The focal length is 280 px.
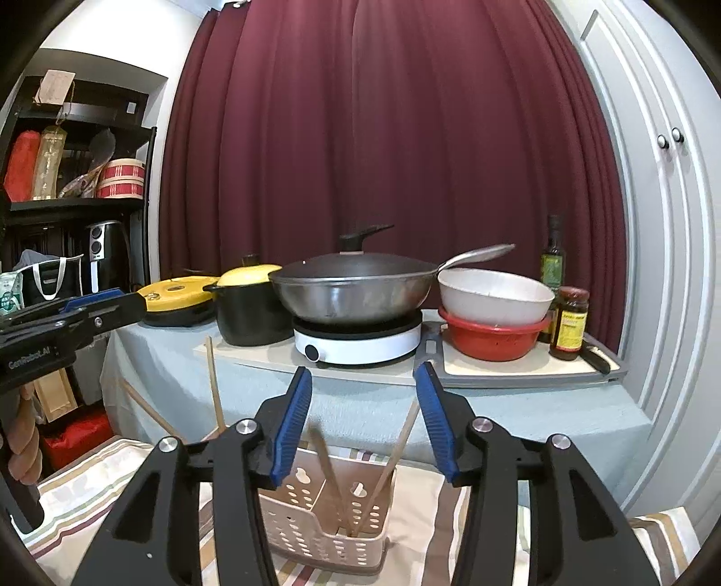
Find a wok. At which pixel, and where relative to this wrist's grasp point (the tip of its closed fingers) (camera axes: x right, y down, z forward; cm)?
(356, 288), offset (-1.2, -5.9, 27.6)

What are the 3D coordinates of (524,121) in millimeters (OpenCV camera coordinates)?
(524, -594, 638)

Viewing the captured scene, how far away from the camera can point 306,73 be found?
0.753 m

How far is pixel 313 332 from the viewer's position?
0.460 metres

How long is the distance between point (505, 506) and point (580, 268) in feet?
2.451

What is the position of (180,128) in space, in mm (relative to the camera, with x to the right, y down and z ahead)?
(-855, -820, 877)

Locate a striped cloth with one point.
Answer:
(90,491)

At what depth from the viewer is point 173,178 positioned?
936mm

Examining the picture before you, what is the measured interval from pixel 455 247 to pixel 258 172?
785 millimetres

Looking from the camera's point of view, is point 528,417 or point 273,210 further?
point 273,210

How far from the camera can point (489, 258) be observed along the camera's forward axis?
558 mm

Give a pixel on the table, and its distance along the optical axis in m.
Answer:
(517,415), 0.340 m

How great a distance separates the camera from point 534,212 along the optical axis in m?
0.716

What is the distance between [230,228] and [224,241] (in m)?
0.068

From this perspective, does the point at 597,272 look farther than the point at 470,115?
No

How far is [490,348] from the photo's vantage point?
1.392 feet

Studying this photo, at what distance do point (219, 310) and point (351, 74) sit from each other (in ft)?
2.827

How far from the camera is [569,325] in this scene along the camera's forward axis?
0.391 meters

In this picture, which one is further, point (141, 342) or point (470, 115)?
point (470, 115)

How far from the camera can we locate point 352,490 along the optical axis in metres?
0.219
